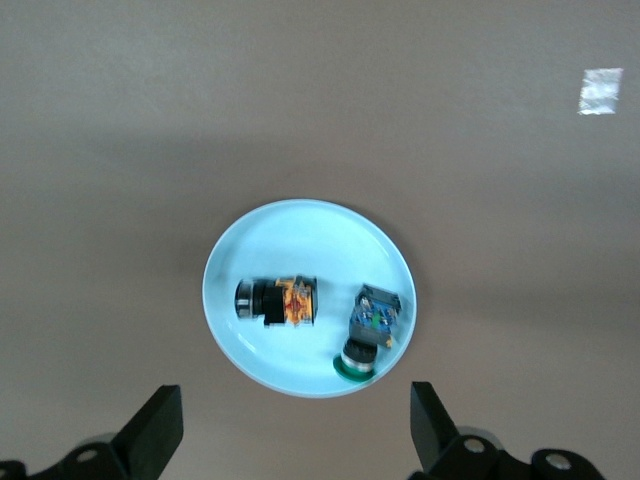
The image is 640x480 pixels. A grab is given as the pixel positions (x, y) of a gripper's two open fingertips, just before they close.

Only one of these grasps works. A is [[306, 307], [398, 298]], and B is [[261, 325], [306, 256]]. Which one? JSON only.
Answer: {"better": "B", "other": "too_narrow"}

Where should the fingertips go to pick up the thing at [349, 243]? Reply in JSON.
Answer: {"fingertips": [[299, 332], [312, 258]]}

